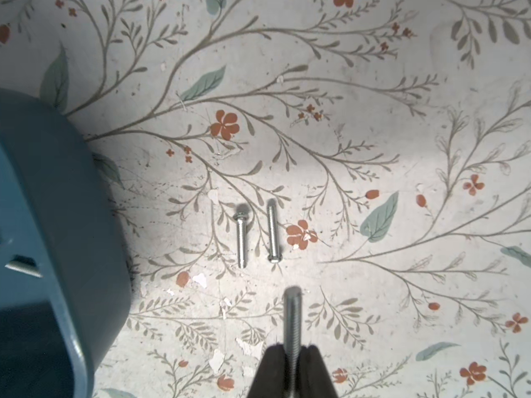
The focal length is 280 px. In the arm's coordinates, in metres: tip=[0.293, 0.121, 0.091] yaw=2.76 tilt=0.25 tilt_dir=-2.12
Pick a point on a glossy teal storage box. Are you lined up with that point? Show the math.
Glossy teal storage box: pixel (12, 336)
Spot straight below the gripper: (296, 360)
Offset right in the image ~ -0.180 m
Offset up in the image ~ -0.050 m (measured parallel to the ground, though from here the point appears above the landing spot)
Image right, in the arm's axes = (cos(yaw), sin(yaw)) = (cos(2.76), sin(2.76)) = (-0.928, 0.372)
Image up, in the arm's axes = (-sin(yaw), cos(yaw)) = (-0.372, -0.928)
Move = offset right * image right + offset up * image up = -0.180 * (-0.928, 0.372) + (-0.050) * (-0.372, -0.928) = (0.186, -0.021) m
New position = tip + move = (0.293, 0.121) + (0.186, -0.021) = (0.479, 0.100) m
Distance to move = sqrt(0.186**2 + (-0.021)**2) = 0.187 m
Lined up (within 0.02 m)? 0.187 >= 0.02, so no
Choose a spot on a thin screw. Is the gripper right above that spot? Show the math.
Thin screw: pixel (239, 217)
Spot straight below the gripper: (296, 360)
Offset right in the image ~ -0.031 m
Offset up in the image ~ 0.026 m
Image right, in the arm's axes = (cos(yaw), sin(yaw)) = (cos(2.76), sin(2.76)) = (-0.928, 0.372)
Image up, in the arm's axes = (-sin(yaw), cos(yaw)) = (-0.372, -0.928)
Move = offset right * image right + offset up * image up = -0.031 * (-0.928, 0.372) + 0.026 * (-0.372, -0.928) = (0.019, -0.036) m
New position = tip + move = (0.293, 0.121) + (0.019, -0.036) = (0.312, 0.085) m
Distance to move = sqrt(0.019**2 + (-0.036)**2) = 0.041 m
Lined up (within 0.02 m)? 0.041 >= 0.02, so no
